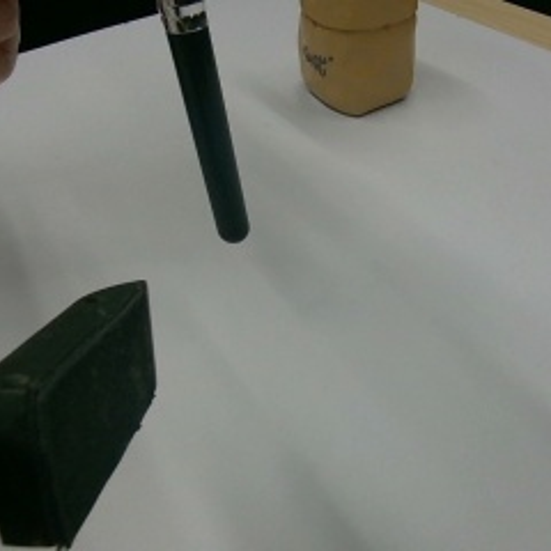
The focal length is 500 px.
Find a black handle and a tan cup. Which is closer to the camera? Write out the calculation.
Black handle: pixel (210, 127), depth ~ 15.1 cm
Tan cup: pixel (357, 53), depth ~ 30.4 cm
Compare the depths: 15.1 < 30.4
Answer: black handle
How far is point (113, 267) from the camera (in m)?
0.254
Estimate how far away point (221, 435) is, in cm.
18.9
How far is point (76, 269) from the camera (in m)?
0.254
